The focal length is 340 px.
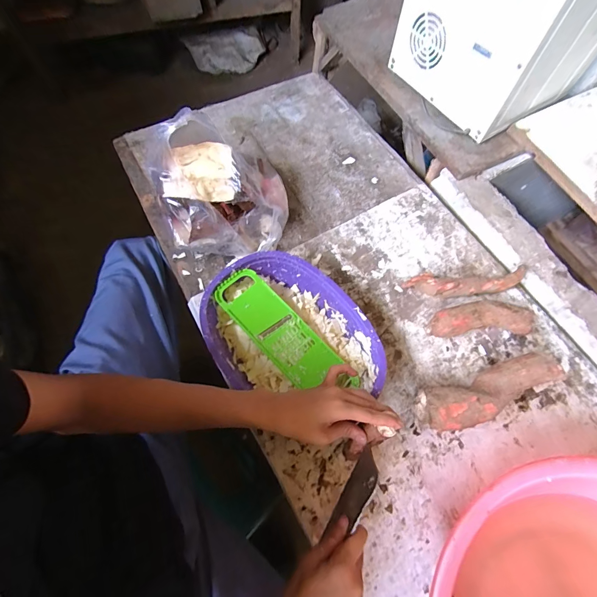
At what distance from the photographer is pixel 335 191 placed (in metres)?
0.72

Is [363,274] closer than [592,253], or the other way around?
[363,274]

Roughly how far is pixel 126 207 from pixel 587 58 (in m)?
1.49

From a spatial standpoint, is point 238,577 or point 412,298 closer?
point 238,577

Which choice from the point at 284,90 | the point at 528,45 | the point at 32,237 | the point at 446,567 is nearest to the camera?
the point at 446,567

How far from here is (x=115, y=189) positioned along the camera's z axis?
143.3cm

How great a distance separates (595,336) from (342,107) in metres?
0.71

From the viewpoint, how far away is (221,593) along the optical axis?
1.435ft

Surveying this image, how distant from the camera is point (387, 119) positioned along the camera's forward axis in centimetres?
186.5

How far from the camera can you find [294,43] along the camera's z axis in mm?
1734

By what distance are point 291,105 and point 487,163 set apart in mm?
475

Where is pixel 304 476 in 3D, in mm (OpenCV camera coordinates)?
(8, 261, 497)

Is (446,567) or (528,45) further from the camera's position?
(528,45)

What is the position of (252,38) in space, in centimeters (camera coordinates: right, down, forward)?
(-24.7, -140.9, 183.7)

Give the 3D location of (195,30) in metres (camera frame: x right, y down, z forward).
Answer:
(-0.505, -1.310, 1.659)

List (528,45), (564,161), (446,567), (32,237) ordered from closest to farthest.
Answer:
(446,567) → (528,45) → (564,161) → (32,237)

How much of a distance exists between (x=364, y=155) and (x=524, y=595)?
2.597 ft

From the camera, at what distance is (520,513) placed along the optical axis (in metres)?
0.46

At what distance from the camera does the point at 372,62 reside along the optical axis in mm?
871

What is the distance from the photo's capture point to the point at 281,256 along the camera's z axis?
0.57 meters

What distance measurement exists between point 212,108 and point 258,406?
2.428 feet

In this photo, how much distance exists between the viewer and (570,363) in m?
0.58

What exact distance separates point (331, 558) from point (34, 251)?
142.3cm
